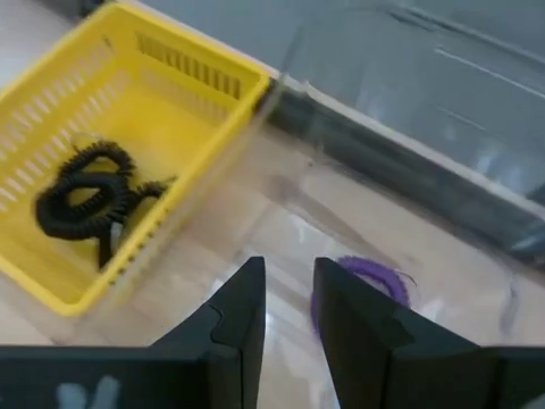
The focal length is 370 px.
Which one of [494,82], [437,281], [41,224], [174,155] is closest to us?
[494,82]

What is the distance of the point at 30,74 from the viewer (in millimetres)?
188

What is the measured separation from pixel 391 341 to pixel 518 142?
162mm

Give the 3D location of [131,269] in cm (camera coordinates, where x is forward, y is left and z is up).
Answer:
(17.4, 6.8, -3.1)

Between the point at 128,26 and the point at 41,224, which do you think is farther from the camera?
the point at 128,26

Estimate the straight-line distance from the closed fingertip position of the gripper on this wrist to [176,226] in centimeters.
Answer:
11.4

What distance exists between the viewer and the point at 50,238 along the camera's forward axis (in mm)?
204

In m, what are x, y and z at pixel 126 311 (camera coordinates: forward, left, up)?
(0.193, 0.078, -0.057)

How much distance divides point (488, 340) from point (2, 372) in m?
0.223

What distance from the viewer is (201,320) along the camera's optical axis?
0.217ft

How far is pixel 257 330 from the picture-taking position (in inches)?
2.93

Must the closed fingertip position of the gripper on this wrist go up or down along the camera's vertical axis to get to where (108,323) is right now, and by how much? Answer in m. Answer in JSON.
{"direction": "down", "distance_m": 0.043}

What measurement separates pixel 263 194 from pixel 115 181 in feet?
0.284

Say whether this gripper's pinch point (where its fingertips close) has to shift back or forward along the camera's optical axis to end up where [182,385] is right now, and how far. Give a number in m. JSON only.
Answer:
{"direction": "back", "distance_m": 0.074}

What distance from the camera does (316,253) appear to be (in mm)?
214

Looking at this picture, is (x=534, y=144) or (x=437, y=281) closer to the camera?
(x=534, y=144)

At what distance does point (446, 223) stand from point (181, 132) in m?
0.175

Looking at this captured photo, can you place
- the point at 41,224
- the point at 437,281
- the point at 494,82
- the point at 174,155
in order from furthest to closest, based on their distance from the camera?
1. the point at 174,155
2. the point at 437,281
3. the point at 41,224
4. the point at 494,82

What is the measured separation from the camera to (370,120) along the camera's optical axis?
0.233 meters

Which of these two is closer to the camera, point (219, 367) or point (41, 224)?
point (219, 367)

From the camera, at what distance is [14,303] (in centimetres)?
19.1

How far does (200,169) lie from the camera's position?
173 millimetres

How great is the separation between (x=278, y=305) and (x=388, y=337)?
142 millimetres

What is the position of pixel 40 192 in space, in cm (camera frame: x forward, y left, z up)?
(19.6, 12.8, 0.7)

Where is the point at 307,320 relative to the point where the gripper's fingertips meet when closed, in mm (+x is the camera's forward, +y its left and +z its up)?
(88, -13, -43)

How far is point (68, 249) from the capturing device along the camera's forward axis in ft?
0.662

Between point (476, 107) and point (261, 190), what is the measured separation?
0.121 metres
